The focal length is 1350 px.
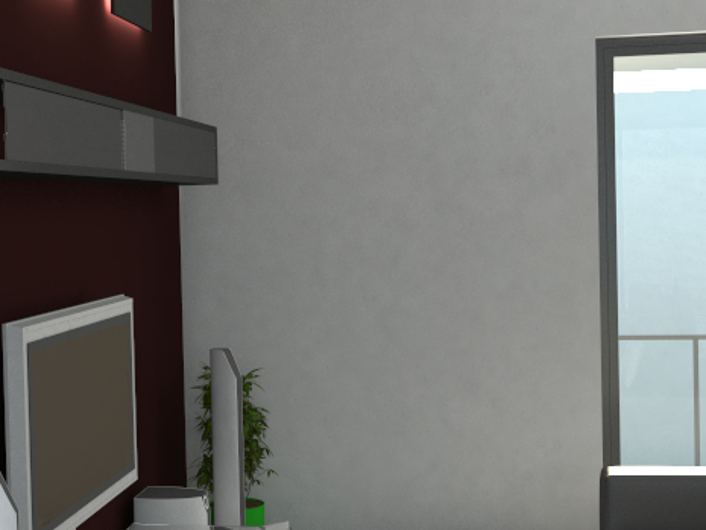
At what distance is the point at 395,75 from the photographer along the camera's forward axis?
7.30m

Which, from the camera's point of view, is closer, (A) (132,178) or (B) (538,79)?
(A) (132,178)

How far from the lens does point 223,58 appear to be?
7383 mm

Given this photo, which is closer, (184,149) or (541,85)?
(184,149)

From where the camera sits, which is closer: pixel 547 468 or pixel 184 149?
pixel 184 149

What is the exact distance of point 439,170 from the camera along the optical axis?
287 inches

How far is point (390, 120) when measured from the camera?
7.31 metres

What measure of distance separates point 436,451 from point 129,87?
258cm

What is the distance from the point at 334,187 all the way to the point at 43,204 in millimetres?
2499

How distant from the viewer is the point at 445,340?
7335 mm

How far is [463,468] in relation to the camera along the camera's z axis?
736 centimetres

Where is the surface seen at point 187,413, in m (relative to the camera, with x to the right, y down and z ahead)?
(-0.93, 0.83, 7.50)

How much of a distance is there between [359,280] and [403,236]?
0.34 m

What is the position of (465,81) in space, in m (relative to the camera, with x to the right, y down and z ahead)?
(0.59, -0.98, 7.26)

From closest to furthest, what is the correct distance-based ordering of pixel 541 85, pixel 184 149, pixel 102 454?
pixel 102 454
pixel 184 149
pixel 541 85

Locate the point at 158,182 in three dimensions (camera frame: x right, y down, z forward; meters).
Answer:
(-0.90, -0.38, 6.19)

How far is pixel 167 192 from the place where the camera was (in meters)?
7.17

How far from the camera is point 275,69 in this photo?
290 inches

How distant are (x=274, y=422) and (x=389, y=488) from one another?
28.3 inches

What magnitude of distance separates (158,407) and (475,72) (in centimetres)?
244

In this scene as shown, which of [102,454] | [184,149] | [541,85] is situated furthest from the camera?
[541,85]

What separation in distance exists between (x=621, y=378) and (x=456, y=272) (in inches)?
40.8

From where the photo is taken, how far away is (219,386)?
655 centimetres
